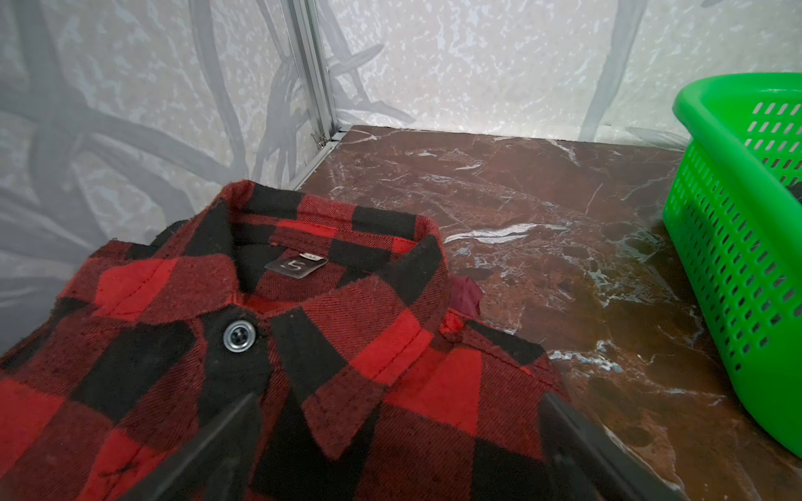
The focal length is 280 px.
After the wrist spins the camera 180 degrees about its viewing axis, where does the green basket at (733, 213) appear, right or left?
=> left
If the image were mirrored left to right before planning, on which side, right or left, would the green basket at (733, 213) appear?
=> left
